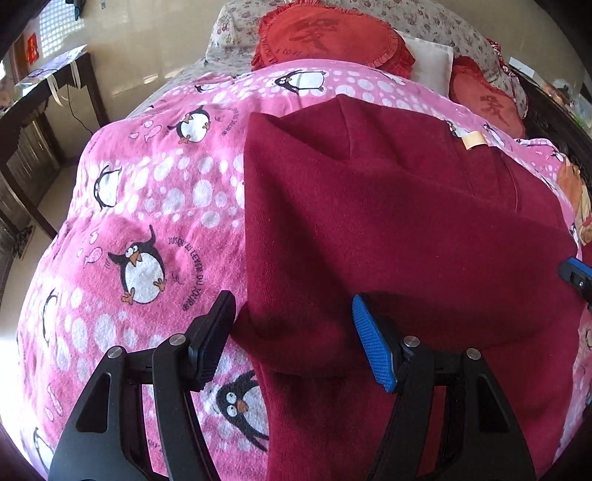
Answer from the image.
> What's the range from the camera to pixel [178, 233] in millimeters? No need to be exact.
Pixel [178, 233] sits about 141 mm away.
> What's the range from the camera to pixel [356, 290] in millimeters? No need to be exact.
Pixel [356, 290] sits about 113 mm away.
> What's the range from the camera to pixel [395, 76] in millimeters? No need to be exact.
Pixel [395, 76] sits about 212 mm away.
> What's the range from the camera to pixel [397, 155] in millimeters? No need to be exact.
Pixel [397, 155] sits about 140 mm away.
> What's the range from the camera to pixel [254, 201] in millimeters? No need to be exact.
Pixel [254, 201] sits about 122 mm away.
> What's the range from the camera to pixel [359, 404] in millimeters? No need to be exact.
Pixel [359, 404] sits about 97 mm away.
> How far back from the lens is pixel [320, 426] in millimeters? No need to be exact.
I'd estimate 89 mm.
